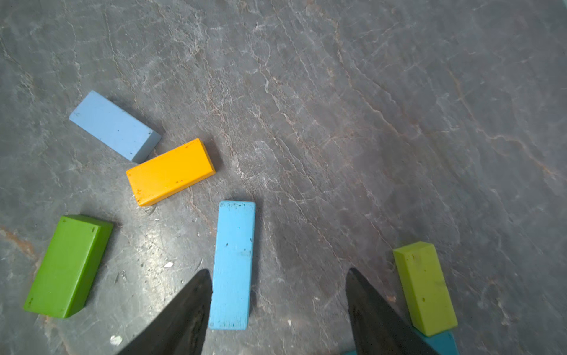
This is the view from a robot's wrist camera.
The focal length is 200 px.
In the end effector frame, what up/down move lines me up with the blue block at pixel 97,115?
A) 55 mm down B) 55 mm up
B) 55 mm up
Say how far the tool tip is from the yellow block at pixel 182,166.
A) 114 mm B) 17 mm C) 32 mm D) 60 mm
A) 114 mm
Side of the green block at pixel 58,293 with respect to the end effector: left or right?
A) left B) right
A) left
Robot self-check: advance 42 mm in gripper direction; still short of the blue block at pixel 97,115?
A) Yes B) No
A) Yes
How far is it, along the gripper's heading, from the fingertips to the green block at pixel 58,293?
A) 24 mm B) 12 mm
A) 24 mm
Give the horizontal offset in the image from the fingertips to the blue block at pixel 97,115.
A) 147 mm left B) 147 mm right
A) 147 mm left
Give the up/down error between the gripper's forward axis and the green block at pixel 58,293, measured in the wrist camera view.
A) 44 mm down B) 44 mm up
A) 44 mm down
